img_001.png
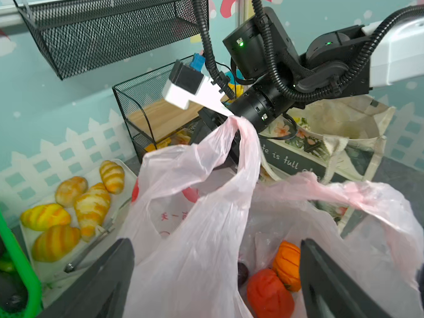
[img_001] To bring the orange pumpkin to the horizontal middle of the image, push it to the left.
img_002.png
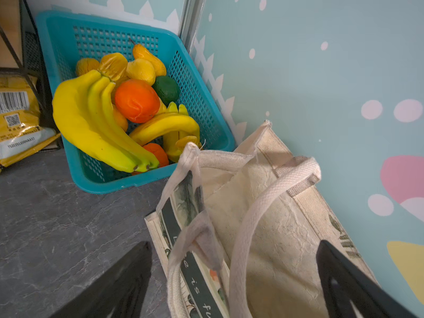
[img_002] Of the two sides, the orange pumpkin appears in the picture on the left.
